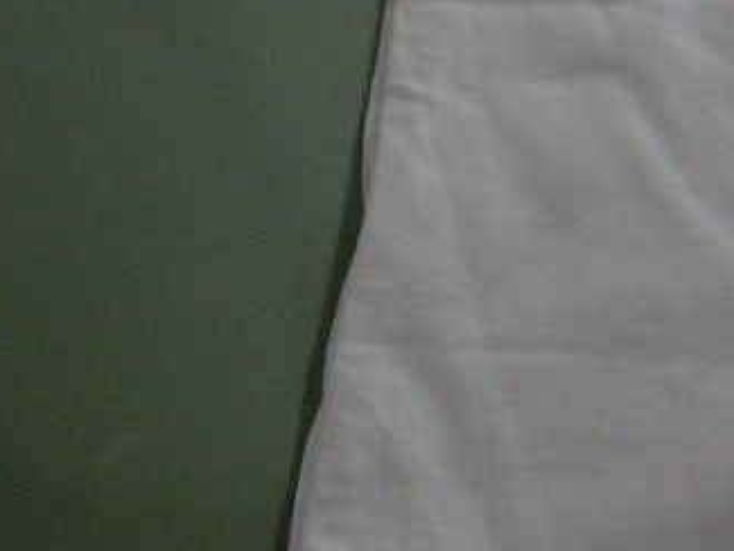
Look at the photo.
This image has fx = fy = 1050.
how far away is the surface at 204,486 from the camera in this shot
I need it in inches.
about 6.6 inches

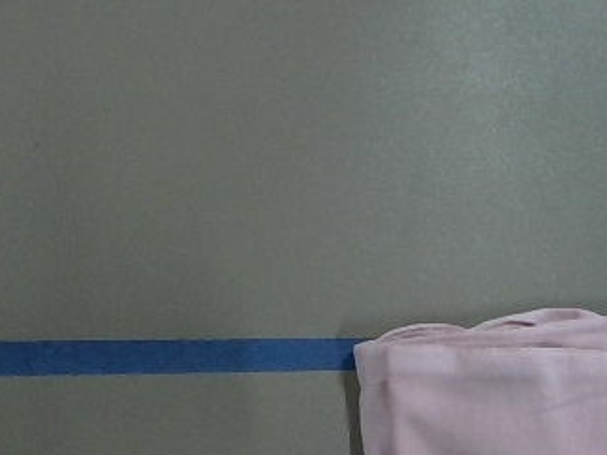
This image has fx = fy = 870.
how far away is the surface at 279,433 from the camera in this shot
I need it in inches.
about 10.3 inches

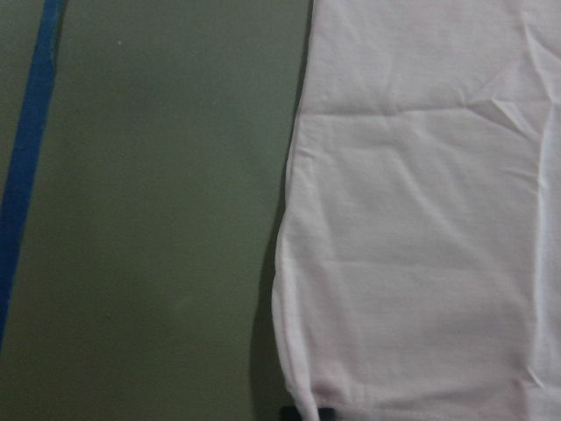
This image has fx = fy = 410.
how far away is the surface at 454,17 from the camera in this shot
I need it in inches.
about 7.1 inches

